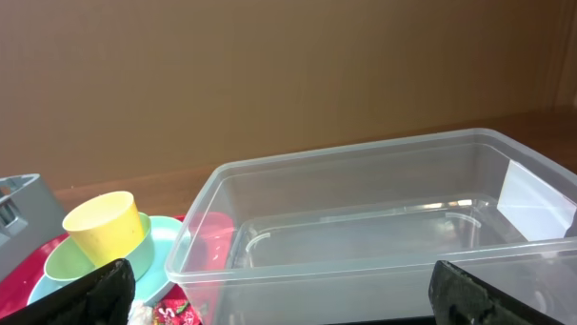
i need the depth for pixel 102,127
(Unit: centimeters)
about 60 cm
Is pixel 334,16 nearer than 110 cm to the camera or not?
yes
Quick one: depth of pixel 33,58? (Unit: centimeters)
about 54 cm
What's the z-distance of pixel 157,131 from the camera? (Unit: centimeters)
about 60 cm
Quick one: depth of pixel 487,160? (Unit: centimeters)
about 34 cm
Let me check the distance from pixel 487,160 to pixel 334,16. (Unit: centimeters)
about 33 cm
